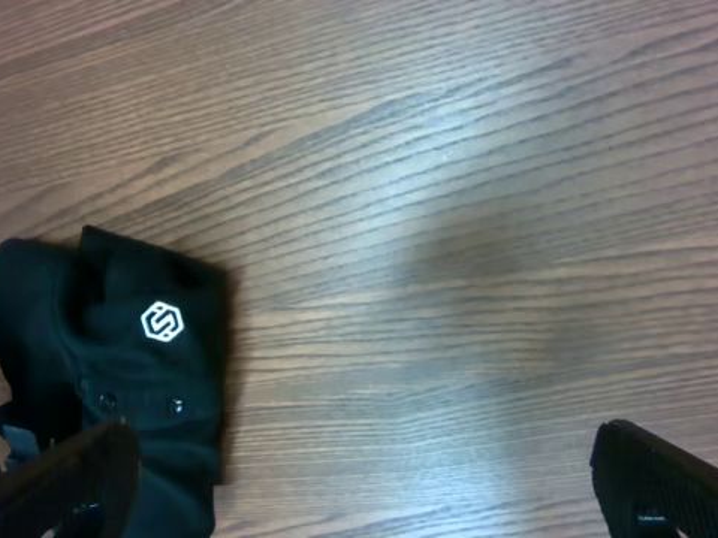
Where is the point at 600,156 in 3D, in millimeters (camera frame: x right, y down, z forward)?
(145, -68, 288)

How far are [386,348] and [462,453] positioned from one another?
91mm

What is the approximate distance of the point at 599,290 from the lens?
0.987 feet

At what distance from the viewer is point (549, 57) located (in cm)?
28.4

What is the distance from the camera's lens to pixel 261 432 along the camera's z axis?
364mm

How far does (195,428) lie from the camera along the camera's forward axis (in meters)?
0.337

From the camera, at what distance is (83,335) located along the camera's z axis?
32.1 cm

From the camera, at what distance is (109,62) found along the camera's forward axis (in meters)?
0.338

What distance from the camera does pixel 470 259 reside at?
313 mm

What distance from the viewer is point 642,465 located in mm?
79

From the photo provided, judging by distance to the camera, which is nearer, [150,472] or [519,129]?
[519,129]

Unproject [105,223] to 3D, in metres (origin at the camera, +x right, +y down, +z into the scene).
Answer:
(-0.187, -0.034, 0.360)

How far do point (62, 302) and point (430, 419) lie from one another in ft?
0.847

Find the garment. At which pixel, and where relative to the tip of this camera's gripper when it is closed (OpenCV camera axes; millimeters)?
(100, 372), offset (-173, 35, 229)

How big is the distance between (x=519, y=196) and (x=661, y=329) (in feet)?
0.397

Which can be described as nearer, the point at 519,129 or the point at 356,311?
the point at 519,129

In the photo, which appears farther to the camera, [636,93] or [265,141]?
[265,141]

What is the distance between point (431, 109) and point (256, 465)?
28.6 cm
